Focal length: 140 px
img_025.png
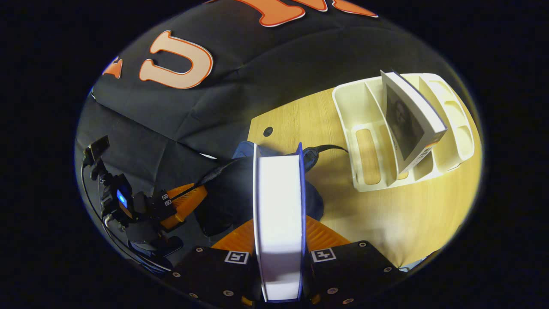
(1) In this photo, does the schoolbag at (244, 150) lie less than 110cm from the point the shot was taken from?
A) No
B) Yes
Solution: B
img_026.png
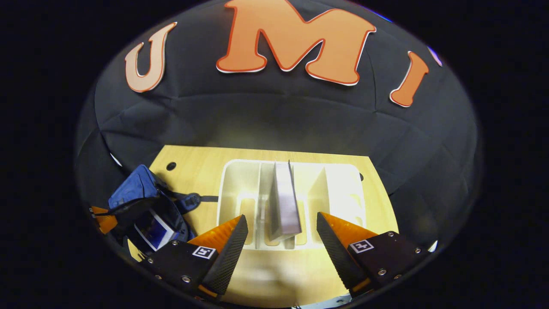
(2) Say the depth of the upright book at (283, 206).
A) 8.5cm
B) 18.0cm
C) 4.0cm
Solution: B
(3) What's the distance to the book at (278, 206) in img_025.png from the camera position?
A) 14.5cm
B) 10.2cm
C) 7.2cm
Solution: B
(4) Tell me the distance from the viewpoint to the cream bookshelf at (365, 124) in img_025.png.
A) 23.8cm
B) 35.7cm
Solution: B
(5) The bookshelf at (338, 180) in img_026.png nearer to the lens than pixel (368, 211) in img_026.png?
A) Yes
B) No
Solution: A
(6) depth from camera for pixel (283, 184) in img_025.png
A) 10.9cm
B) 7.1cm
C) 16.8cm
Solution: A
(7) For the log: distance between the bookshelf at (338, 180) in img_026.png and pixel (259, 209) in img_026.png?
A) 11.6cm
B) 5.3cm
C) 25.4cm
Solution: C
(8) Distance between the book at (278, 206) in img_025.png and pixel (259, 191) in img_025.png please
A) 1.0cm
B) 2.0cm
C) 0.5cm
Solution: B
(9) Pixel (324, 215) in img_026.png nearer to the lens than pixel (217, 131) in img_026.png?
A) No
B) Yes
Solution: B
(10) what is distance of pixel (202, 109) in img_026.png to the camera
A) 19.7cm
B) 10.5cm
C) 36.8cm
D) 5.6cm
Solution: C
